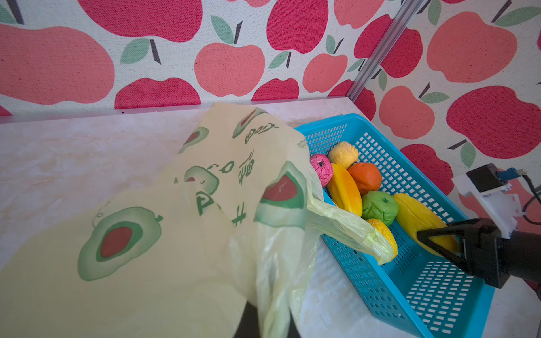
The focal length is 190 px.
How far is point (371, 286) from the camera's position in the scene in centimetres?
28.5

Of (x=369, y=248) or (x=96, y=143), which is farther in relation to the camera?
(x=96, y=143)

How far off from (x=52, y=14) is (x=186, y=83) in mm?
215

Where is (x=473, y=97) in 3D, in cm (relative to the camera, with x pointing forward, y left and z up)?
(51.7, -54.5, 18.1)

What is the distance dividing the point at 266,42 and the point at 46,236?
0.53 m

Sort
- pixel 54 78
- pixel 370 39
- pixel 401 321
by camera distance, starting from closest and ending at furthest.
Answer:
pixel 401 321
pixel 54 78
pixel 370 39

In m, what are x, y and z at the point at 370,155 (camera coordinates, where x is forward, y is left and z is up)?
(0.463, -0.241, 0.032)

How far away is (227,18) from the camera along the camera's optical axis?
39.3cm

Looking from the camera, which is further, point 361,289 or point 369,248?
point 361,289

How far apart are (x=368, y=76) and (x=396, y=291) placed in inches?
27.90

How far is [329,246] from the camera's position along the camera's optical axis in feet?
1.15

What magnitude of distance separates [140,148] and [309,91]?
54.9 centimetres

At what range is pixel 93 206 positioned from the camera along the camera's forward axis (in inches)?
11.04

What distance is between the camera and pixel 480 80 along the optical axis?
49.9cm

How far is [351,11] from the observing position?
1.711 feet

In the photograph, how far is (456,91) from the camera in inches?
21.35

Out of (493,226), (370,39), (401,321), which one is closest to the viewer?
(401,321)

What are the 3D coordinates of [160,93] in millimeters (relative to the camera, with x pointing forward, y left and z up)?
(436, 256, 166)

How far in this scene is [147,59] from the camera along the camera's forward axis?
37.7 centimetres

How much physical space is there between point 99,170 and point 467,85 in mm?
873

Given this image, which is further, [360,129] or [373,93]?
[373,93]

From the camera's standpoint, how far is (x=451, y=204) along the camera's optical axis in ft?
1.21

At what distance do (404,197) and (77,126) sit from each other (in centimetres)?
64.1
